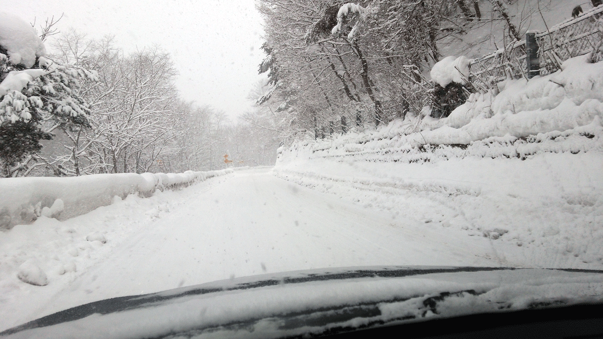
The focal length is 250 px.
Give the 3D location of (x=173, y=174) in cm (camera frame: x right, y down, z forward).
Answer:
(-576, 20, 1124)

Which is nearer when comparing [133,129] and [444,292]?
[444,292]

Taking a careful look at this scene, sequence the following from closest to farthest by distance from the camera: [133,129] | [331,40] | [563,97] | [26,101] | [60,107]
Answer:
[563,97] → [26,101] → [60,107] → [331,40] → [133,129]

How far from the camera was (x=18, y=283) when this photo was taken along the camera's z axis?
2789mm

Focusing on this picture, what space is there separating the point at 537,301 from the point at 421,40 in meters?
10.4

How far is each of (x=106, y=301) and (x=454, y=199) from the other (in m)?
5.56

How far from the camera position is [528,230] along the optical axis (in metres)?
3.53

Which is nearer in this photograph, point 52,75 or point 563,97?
point 563,97

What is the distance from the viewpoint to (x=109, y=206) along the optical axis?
5801 mm

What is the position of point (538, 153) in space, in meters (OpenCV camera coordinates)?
(4.04, -0.27, 4.27)

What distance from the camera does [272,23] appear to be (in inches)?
616

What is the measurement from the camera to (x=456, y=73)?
23.1 ft

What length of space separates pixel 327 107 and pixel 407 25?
841 cm

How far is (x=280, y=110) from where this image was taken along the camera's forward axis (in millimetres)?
24750

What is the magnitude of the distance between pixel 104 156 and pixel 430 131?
708 inches

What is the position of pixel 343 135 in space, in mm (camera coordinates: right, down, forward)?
(2463, -1953, 14531)

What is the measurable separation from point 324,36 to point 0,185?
12313 mm

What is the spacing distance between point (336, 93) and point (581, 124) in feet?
42.8

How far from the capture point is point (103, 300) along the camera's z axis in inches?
61.9

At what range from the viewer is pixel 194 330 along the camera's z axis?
1079 mm

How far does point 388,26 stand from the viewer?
9.58 meters

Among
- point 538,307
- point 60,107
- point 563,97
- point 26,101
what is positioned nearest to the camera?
point 538,307

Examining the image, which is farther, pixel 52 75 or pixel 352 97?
pixel 352 97
